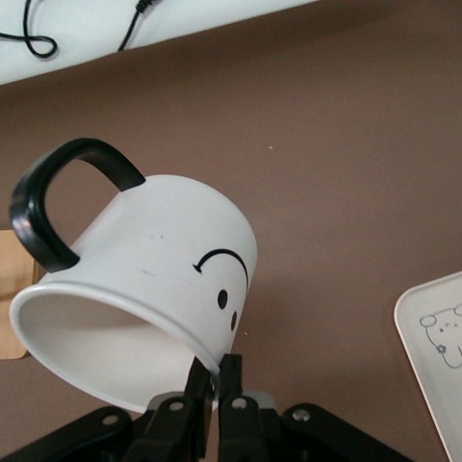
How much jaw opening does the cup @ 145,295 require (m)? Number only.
0.090
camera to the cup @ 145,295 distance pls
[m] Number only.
0.128
